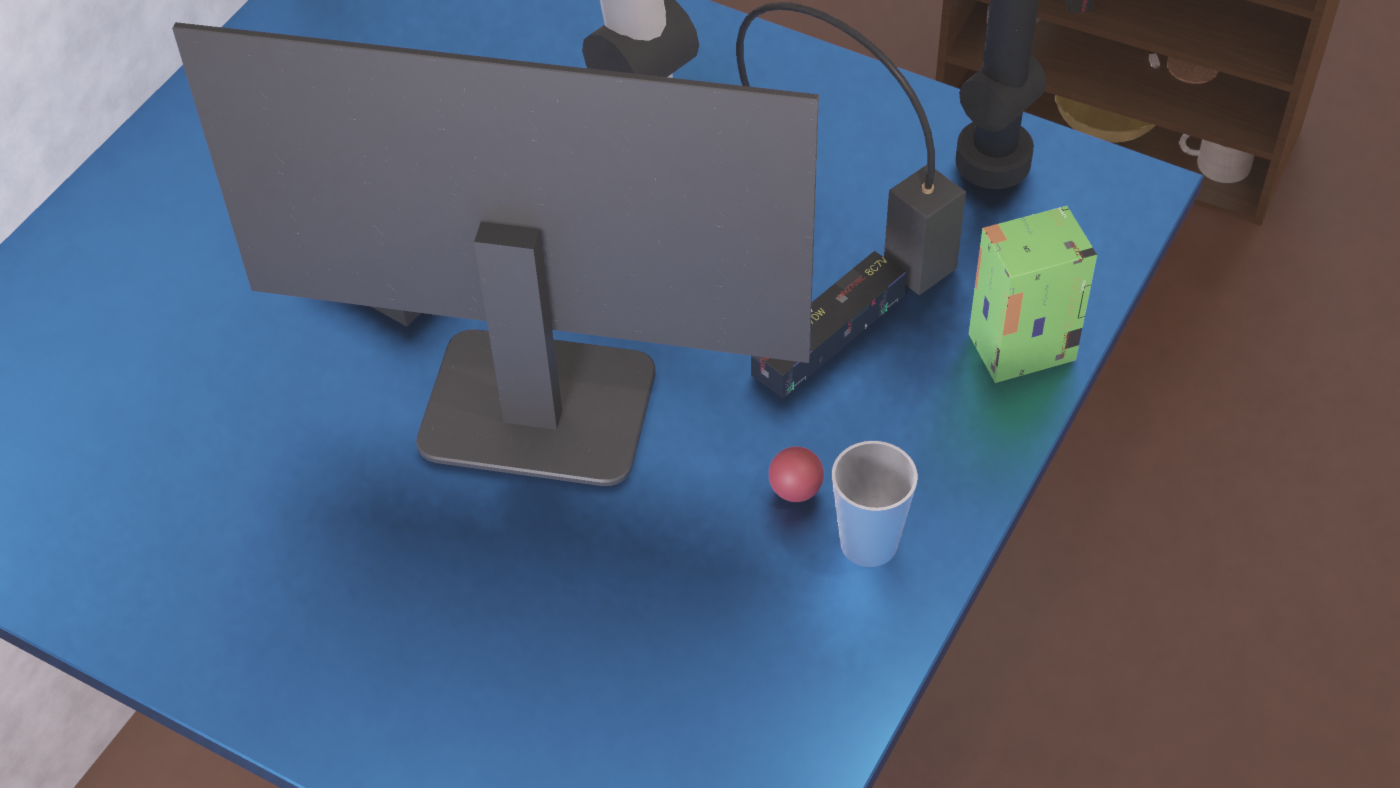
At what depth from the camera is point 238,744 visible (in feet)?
5.964

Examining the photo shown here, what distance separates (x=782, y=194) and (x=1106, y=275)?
1.804 ft

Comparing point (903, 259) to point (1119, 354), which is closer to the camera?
point (903, 259)

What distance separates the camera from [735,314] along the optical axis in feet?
6.116

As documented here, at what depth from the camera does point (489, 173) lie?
1.774 m

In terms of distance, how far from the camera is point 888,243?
2.115 meters

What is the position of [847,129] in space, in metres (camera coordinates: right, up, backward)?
(0.167, 0.300, -2.280)

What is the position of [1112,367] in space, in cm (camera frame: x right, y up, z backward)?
(65.2, 4.2, -318.1)

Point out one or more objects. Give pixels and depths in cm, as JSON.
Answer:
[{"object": "box", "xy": [1031, 293], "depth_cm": 195.3}, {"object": "cup", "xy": [872, 487], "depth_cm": 191.4}]

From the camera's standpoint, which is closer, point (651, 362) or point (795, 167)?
point (795, 167)

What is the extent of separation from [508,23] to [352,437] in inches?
24.63

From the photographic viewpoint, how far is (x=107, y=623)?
6.232 feet

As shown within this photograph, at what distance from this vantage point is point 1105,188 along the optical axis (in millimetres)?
2216

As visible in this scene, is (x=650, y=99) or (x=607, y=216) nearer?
(x=650, y=99)

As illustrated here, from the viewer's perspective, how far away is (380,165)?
179.2 centimetres

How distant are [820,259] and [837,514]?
379mm

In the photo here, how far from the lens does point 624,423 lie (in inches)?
79.48

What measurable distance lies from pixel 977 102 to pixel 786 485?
0.496m
